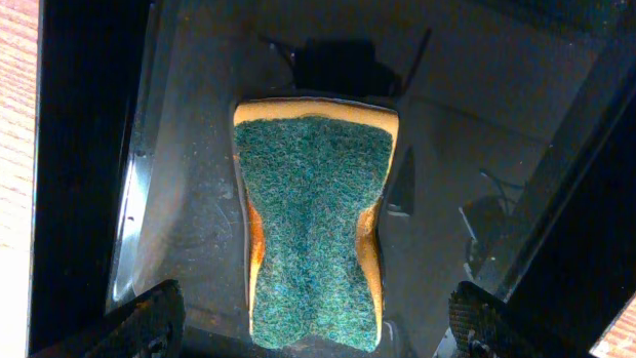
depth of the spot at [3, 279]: 6 inches
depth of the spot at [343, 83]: 5 inches
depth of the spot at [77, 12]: 4 inches
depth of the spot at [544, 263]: 6 inches
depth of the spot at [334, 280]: 5 inches
